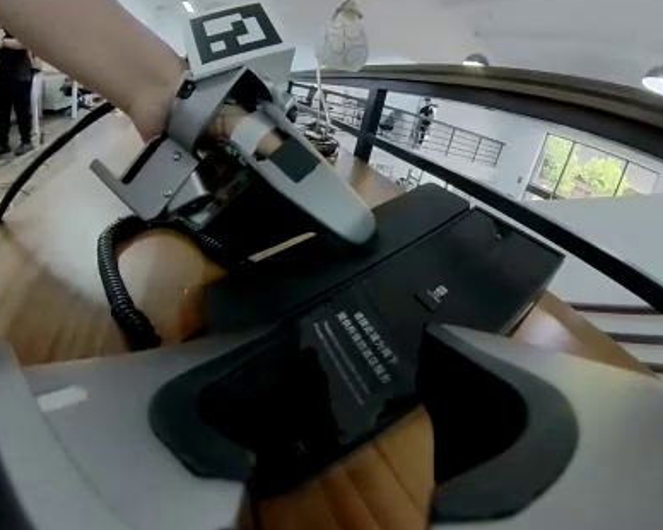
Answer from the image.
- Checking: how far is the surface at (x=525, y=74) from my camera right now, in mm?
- About 283mm.
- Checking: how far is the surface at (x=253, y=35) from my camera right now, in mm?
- About 123mm.
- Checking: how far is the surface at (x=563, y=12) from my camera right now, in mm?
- About 1886mm.
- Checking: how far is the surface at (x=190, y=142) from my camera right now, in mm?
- About 136mm.
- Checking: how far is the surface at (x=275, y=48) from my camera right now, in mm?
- About 124mm.
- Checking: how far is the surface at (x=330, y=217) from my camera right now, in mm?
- About 150mm.
